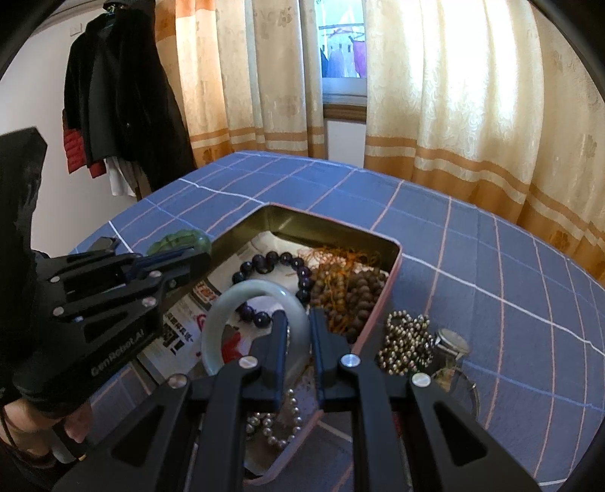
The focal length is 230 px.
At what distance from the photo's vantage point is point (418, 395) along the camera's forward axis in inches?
2.24

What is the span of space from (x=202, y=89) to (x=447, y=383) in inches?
45.18

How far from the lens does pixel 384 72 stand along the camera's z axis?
0.448m

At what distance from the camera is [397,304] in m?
0.184

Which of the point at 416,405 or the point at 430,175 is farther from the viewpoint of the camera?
the point at 430,175

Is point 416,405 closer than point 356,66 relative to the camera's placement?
Yes

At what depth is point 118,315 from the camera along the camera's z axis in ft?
0.249

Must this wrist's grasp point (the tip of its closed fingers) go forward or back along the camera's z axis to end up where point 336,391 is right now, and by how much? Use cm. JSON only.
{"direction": "back", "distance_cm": 6.2}

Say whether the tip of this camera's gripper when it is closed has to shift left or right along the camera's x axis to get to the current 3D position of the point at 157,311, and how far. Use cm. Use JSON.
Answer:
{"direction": "left", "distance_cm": 6.3}

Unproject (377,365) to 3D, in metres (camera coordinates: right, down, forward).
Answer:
(0.058, 0.076, 0.146)

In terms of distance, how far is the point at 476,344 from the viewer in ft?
0.466

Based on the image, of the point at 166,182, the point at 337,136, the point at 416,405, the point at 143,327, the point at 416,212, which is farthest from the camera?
the point at 166,182

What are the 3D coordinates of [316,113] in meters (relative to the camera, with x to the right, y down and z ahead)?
(0.072, -0.495, 0.677)

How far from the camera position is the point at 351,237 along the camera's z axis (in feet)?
0.660

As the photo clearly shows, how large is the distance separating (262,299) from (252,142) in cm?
86.9

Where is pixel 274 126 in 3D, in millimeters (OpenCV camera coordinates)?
(-69, -444, 687)

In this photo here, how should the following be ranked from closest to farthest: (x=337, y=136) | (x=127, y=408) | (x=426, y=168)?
1. (x=127, y=408)
2. (x=426, y=168)
3. (x=337, y=136)

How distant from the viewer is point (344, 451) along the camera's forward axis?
0.337 ft

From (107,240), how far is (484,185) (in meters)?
0.939

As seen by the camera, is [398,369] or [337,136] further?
[337,136]

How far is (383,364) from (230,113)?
98.7 cm

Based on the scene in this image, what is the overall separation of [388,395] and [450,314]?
151 mm

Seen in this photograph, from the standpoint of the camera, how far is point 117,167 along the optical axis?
696 millimetres

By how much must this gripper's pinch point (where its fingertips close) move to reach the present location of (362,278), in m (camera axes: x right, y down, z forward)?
(0.047, -0.023, 0.031)

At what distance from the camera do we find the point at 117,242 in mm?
286

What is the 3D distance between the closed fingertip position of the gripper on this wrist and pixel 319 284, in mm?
66

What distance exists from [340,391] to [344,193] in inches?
11.83
